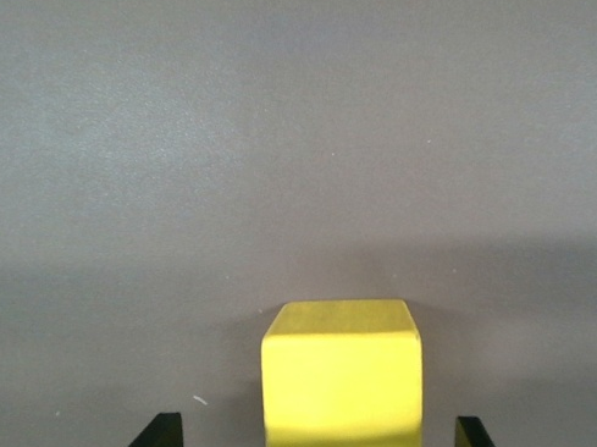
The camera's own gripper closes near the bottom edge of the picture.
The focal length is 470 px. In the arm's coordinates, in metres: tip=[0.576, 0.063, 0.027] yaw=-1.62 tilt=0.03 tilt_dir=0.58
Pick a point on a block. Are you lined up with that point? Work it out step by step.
Block: at (342, 390)
Spot straight below the gripper: (323, 429)
Error right in the picture ~ 0.007 m
Error up in the picture ~ 0.021 m
Picture right, in the arm's axes = (cos(yaw), sin(yaw)) = (cos(-1.62), sin(-1.62)) = (-0.049, -0.999)
Picture up, in the arm's axes = (-sin(yaw), cos(yaw)) = (0.999, -0.049)
Move = error right * picture right + error up * picture up = 0.007 * (-0.049, -0.999) + 0.021 * (0.999, -0.049) = (0.021, -0.008) m
New position = tip + move = (0.576, 0.063) + (0.021, -0.008) = (0.597, 0.055) m
Distance to move = sqrt(0.021**2 + (-0.008)**2) = 0.022 m
Lined up (within 0.02 m)? 0.022 >= 0.02, so no
